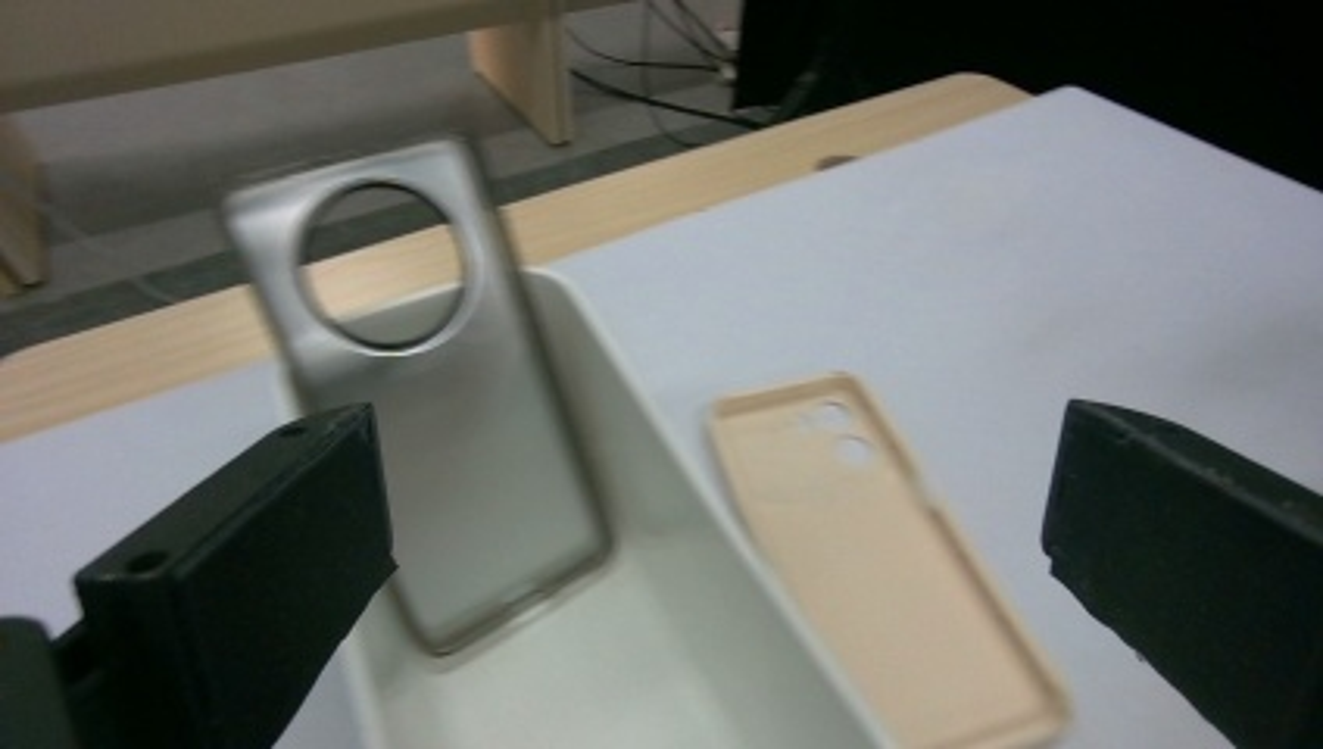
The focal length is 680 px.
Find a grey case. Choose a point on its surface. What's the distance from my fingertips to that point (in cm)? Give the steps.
Where the fingertips would meet: at (718, 420), depth ≈ 11.4 cm
Grey case: at (422, 422), depth ≈ 22.8 cm
Forward = object depth - fingertip depth = 22.8 - 11.4 = 11.4 cm
Right of the fingertips ≈ -9.0 cm
Down from the fingertips ≈ 0.9 cm
Distance = √(forward² + right² + down²) = √(11.4² + (-9.0)² + 0.9²) = 14.6 cm
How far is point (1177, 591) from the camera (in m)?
0.072
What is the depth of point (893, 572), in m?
0.271
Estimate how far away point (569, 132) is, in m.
1.808
